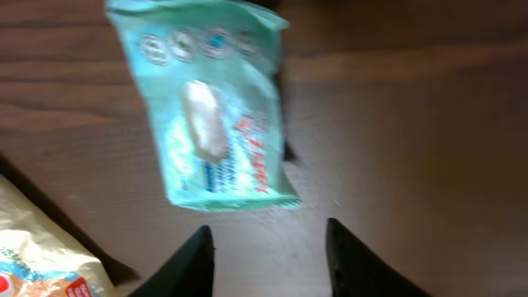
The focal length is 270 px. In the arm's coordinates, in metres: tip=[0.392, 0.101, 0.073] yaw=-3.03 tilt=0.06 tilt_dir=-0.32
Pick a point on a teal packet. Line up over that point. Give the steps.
Teal packet: pixel (200, 44)
Spot straight below the gripper: (267, 176)
Gap right in the image ≈ -0.029 m
Gap up in the image ≈ 0.065 m
Image right, in the arm's axes = (cos(yaw), sin(yaw)) = (cos(-3.03), sin(-3.03)) = (-0.994, -0.111)
Image up, in the arm's axes = (-sin(yaw), cos(yaw)) = (0.111, -0.994)
Move = gap right × image right + gap up × image up = -0.029 × (-0.994, -0.111) + 0.065 × (0.111, -0.994) = (0.036, -0.061) m
New position = tip + move = (0.392, 0.101) + (0.036, -0.061) = (0.428, 0.040) m
Distance to move = √(0.036² + (-0.061)²) = 0.071 m
Lined up before moving (within 0.02 m)? 0.071 ≥ 0.02, so no
